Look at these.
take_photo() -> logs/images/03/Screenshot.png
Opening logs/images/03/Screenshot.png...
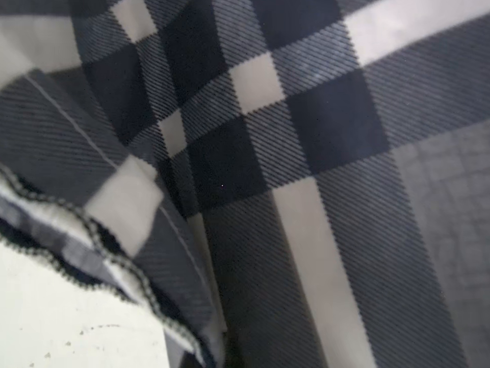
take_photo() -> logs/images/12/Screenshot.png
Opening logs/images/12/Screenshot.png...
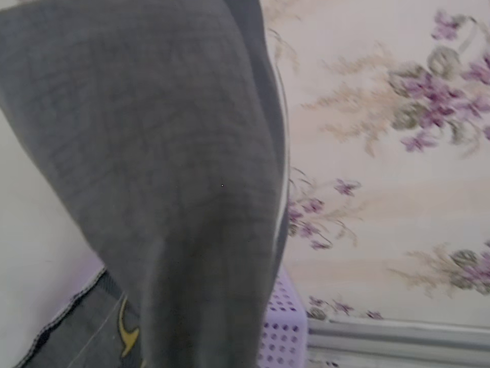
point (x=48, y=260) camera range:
26.7 cm
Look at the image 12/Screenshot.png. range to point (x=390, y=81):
29.2 cm
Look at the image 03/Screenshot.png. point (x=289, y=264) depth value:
11.5 cm
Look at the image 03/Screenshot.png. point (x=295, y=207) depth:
11.3 cm
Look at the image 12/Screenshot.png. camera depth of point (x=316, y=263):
45.9 cm
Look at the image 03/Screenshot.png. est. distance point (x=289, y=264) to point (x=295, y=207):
1.7 cm
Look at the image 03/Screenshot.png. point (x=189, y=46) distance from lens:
11.8 cm
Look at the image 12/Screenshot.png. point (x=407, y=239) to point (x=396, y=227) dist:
2.0 cm
